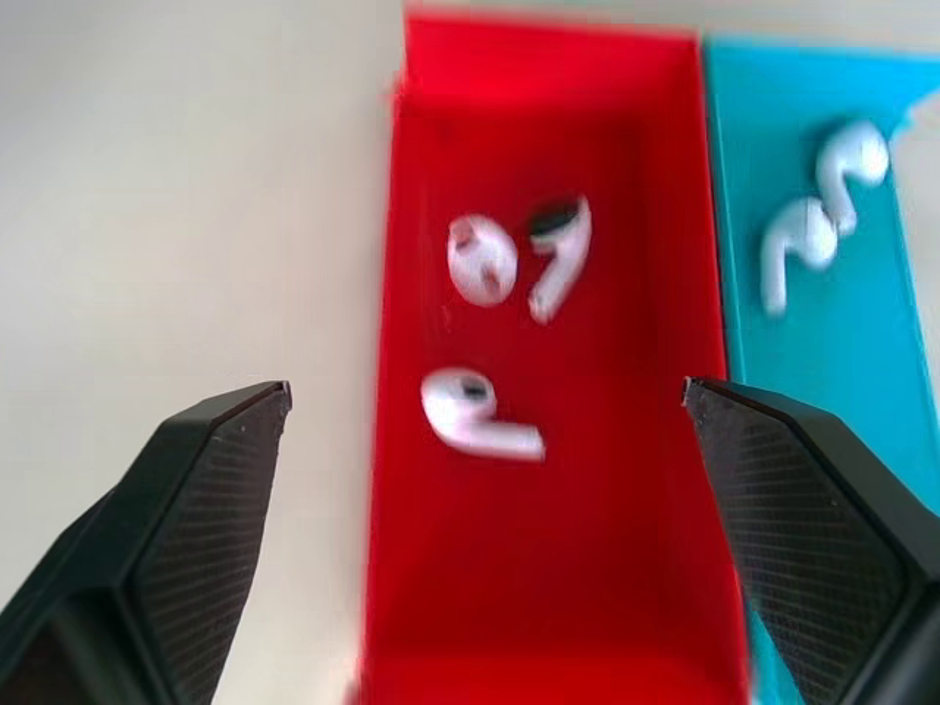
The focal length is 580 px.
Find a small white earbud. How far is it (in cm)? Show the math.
Location: (458, 397)
Opposite edges: (429, 375), (511, 457)
Size in pixels = sqrt((511 - 429)^2 + (457 - 375)^2) = 116 px
Physical size ≈ 5.2 cm
Depth = focal length * physical size / size in pixels = 580 * 5.2 / 116 = 26.0 cm
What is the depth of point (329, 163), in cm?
29.5
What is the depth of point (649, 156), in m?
0.295
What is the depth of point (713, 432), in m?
0.096
